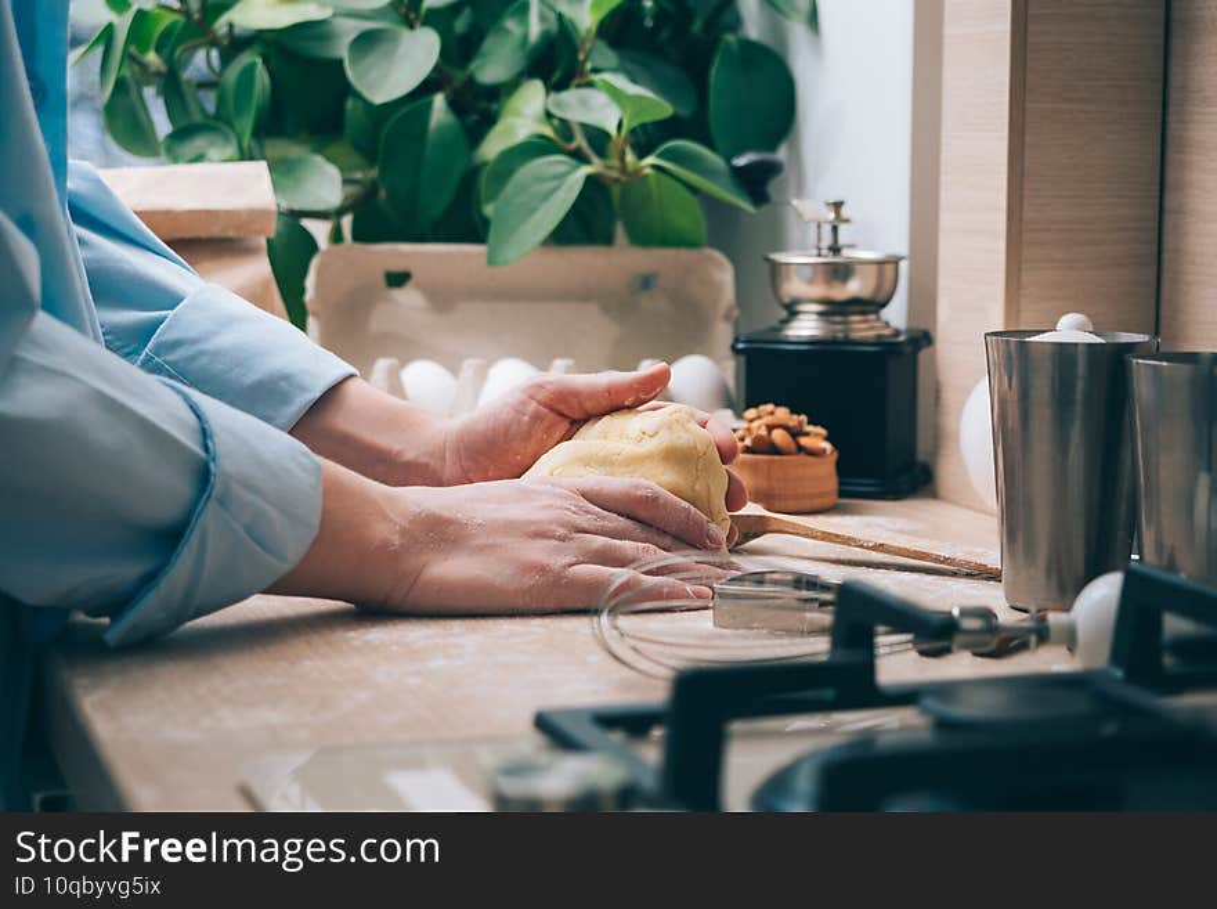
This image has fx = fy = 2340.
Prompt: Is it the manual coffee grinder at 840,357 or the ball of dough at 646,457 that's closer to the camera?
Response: ball of dough

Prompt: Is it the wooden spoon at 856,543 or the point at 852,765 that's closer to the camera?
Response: point at 852,765

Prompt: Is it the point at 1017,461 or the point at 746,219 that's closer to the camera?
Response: point at 1017,461

